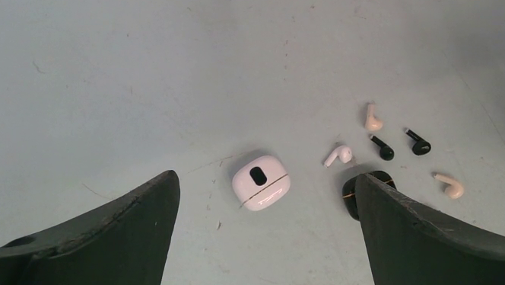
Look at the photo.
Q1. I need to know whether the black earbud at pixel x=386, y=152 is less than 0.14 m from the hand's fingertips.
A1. No.

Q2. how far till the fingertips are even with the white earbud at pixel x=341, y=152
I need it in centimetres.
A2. 12.3

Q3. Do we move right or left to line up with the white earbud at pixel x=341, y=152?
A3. right

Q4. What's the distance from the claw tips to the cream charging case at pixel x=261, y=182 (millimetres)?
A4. 164

